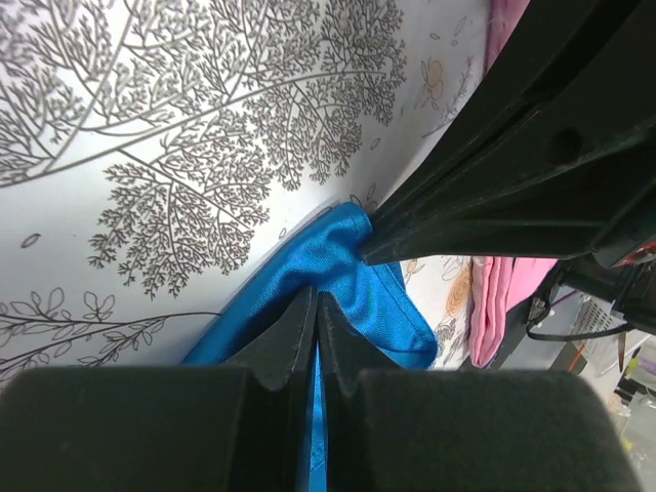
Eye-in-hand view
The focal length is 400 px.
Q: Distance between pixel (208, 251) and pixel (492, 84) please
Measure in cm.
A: 9.3 cm
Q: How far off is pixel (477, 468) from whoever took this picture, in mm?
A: 28 mm
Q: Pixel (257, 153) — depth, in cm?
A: 11.5 cm
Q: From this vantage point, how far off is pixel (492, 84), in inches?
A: 4.4 in
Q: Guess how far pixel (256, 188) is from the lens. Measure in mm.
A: 120 mm
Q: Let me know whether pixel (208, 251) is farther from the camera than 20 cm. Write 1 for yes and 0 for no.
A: 0
